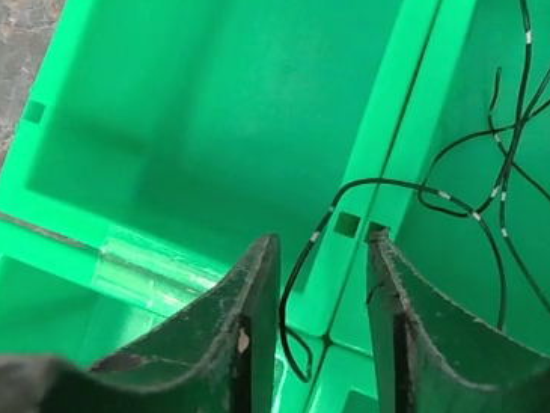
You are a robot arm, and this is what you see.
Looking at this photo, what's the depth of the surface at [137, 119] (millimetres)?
247
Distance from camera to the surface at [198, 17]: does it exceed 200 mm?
yes
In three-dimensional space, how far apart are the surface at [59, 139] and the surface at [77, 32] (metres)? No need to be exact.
0.04
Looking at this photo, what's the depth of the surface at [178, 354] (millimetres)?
82
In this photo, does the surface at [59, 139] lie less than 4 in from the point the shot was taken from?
no
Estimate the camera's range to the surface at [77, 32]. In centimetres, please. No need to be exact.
20
